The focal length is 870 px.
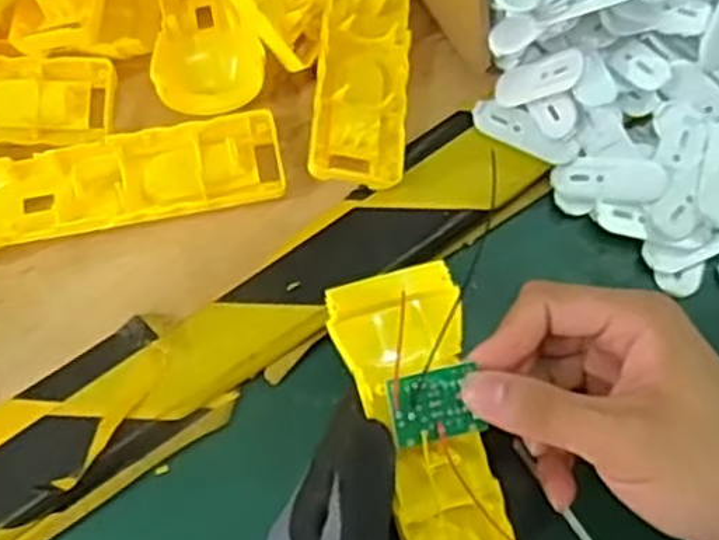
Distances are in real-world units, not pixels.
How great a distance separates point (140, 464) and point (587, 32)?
0.274 meters

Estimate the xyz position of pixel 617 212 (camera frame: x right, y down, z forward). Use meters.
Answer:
(0.116, -0.026, 0.394)

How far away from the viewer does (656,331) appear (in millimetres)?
318

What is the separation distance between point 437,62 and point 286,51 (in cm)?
7.4

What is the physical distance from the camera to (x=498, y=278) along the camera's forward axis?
0.398 m

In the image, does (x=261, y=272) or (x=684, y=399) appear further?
(x=261, y=272)

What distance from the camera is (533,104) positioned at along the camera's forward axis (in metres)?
0.396

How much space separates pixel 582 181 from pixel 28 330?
0.258m

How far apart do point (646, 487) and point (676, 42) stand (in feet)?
0.661

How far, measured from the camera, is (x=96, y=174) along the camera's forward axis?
389mm

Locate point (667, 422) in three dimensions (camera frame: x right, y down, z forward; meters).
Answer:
(0.104, 0.051, 0.303)

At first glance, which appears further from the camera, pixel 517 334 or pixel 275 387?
pixel 275 387

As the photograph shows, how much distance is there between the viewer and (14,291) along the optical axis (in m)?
0.389

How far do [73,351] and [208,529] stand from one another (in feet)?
0.317

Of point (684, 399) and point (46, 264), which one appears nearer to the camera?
point (684, 399)

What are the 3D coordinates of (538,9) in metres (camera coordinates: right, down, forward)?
(0.073, -0.106, 0.349)

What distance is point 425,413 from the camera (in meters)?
0.323

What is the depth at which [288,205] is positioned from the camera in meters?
0.393

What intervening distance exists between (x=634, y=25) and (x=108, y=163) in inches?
9.58

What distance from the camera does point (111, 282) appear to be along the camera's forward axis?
1.262 feet

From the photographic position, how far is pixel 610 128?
15.38 inches
